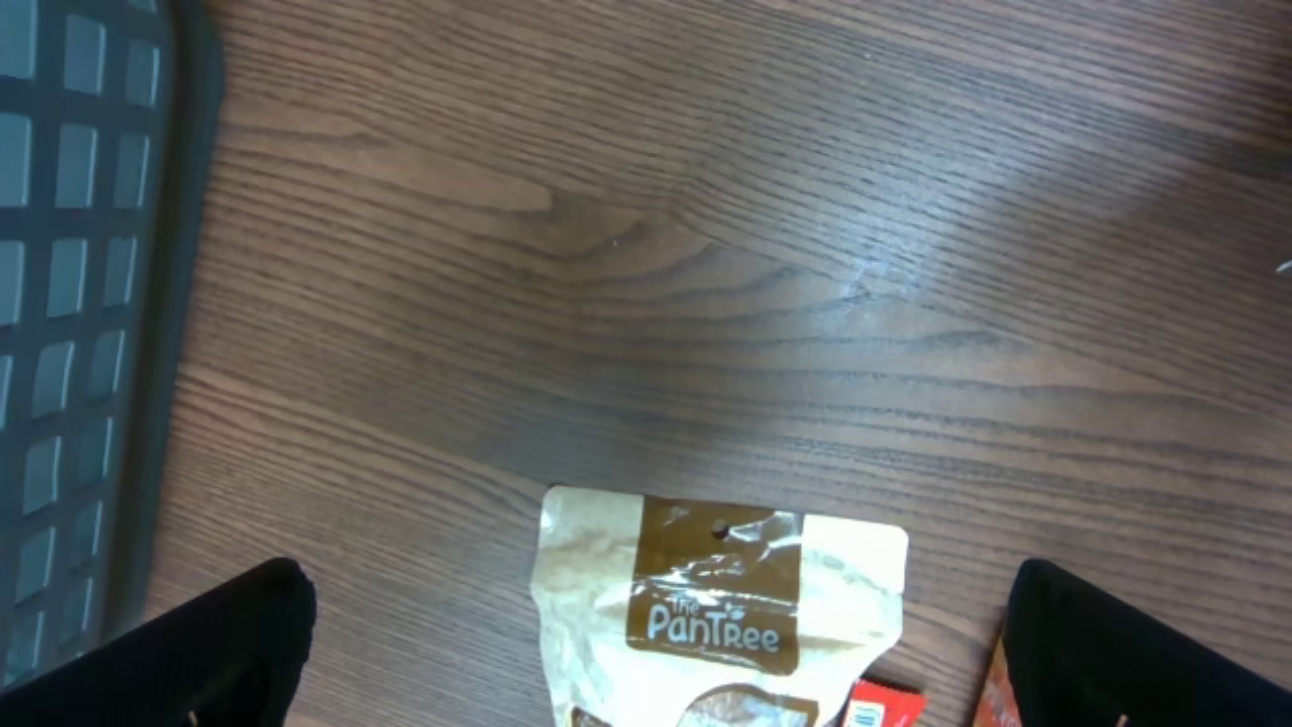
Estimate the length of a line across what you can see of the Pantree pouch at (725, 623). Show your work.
True size ≈ 15.3 cm
Edges: (537, 604), (895, 641)
Size in pixels = sqrt((895 - 537)^2 + (641 - 604)^2) = 360 px
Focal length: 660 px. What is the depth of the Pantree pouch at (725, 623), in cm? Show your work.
Distance from the camera = focal length * true size / size in pixels = 660 * 15.3 / 360 = 28.1 cm
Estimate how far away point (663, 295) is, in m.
0.27
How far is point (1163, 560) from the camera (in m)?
0.27
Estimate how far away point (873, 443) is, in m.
0.27
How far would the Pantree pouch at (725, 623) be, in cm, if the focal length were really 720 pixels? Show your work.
Distance from the camera = focal length * true size / size in pixels = 720 * 15.3 / 360 = 30.6 cm
